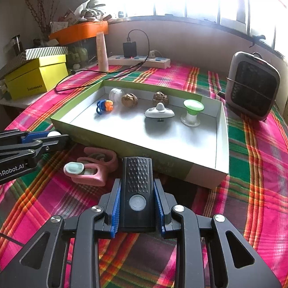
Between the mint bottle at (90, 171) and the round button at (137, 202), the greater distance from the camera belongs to the mint bottle.
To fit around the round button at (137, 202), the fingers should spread 1.3 cm.
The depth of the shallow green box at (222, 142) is 14.9 cm.
